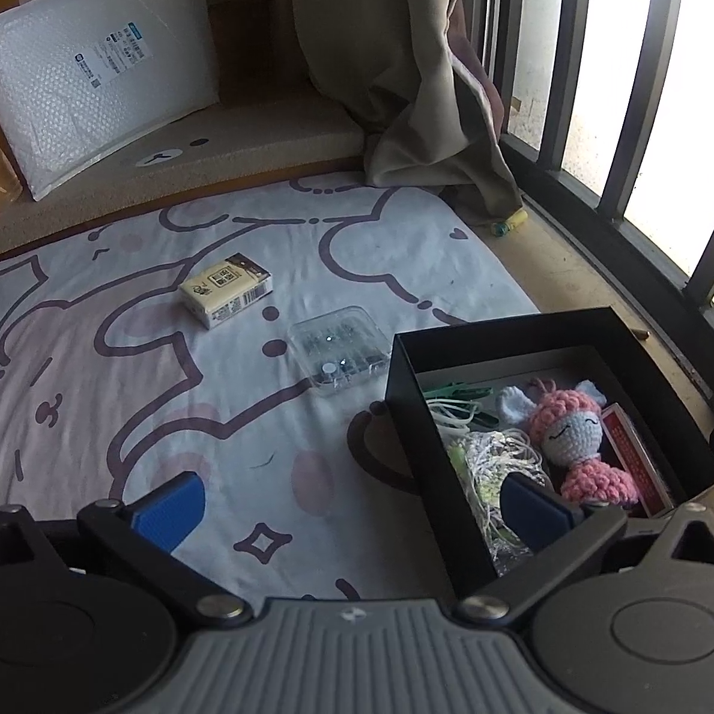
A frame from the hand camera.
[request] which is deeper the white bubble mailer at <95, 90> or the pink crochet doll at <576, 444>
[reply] Looks like the white bubble mailer.
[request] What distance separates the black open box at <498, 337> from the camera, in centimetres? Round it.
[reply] It's about 32 centimetres away.
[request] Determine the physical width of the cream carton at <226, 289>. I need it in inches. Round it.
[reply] 3 inches
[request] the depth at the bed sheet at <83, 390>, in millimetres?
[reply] 348 millimetres or so.
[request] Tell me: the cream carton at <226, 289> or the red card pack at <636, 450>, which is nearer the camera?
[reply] That's the red card pack.
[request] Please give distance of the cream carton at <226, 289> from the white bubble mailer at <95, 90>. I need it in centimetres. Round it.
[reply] approx 45 centimetres
